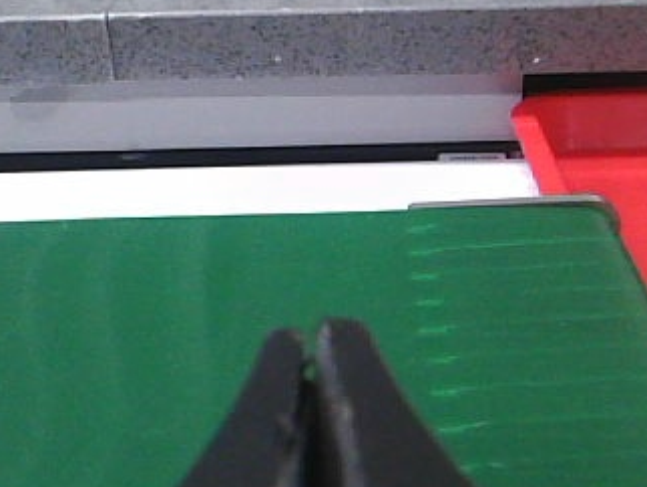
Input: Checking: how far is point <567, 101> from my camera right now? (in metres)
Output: The camera is 0.536 m from point <567, 101>.
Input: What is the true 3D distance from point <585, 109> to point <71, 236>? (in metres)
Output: It comes to 0.298 m.
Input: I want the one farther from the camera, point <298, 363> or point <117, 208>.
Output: Point <117, 208> is deeper.
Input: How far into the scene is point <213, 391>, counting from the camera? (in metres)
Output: Looks like 0.298 m.
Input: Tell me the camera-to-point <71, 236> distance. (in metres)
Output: Approximately 0.372 m.
